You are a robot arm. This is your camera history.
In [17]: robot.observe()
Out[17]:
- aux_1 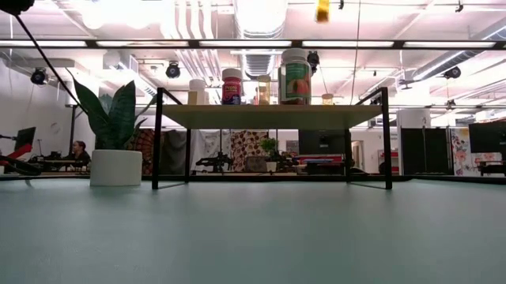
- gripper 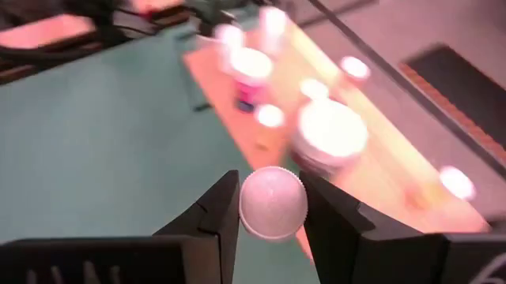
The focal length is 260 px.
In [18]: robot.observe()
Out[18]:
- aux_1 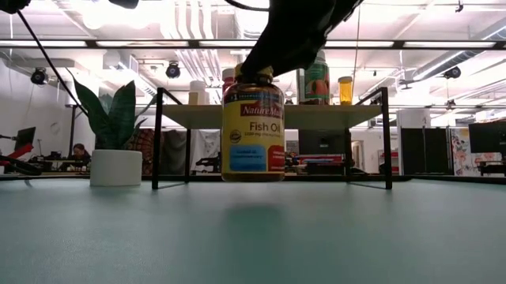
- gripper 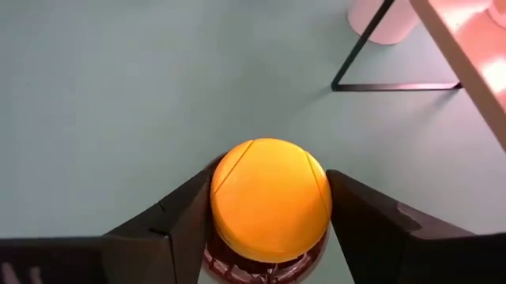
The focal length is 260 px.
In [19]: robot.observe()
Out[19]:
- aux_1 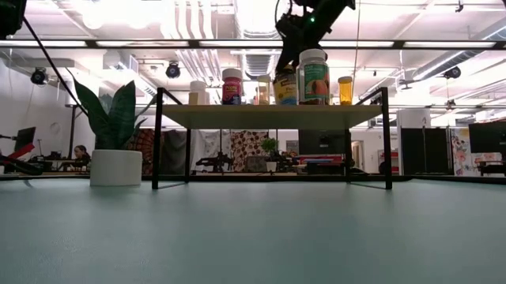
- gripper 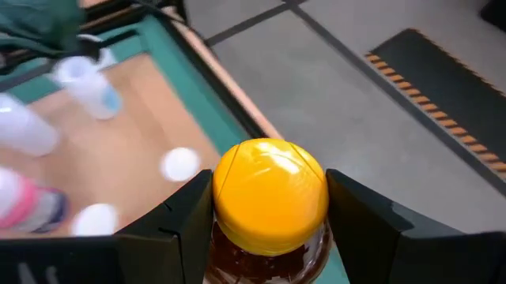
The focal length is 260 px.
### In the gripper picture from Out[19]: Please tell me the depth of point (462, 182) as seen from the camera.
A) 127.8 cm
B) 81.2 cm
A

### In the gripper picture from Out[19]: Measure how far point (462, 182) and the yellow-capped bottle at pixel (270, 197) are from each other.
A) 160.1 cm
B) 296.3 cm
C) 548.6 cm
A

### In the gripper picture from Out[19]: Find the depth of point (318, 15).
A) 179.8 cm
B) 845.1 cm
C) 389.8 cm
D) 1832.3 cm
A

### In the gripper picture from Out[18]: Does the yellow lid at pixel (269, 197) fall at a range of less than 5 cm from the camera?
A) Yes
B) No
B

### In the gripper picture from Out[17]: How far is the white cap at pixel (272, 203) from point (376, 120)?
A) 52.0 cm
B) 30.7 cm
B

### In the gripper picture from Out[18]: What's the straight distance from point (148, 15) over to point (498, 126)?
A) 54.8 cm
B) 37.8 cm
B

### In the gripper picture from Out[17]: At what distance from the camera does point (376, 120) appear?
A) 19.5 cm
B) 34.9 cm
B

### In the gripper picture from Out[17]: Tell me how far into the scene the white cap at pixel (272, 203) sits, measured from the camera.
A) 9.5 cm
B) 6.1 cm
A

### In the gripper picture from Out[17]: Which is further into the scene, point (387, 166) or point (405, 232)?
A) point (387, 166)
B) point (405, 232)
A

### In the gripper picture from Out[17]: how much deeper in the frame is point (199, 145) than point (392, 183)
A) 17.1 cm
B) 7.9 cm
A

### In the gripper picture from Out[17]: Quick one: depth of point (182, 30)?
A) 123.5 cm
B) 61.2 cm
B

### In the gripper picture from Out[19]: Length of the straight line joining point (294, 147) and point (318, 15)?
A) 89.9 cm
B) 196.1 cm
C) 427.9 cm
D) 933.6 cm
B

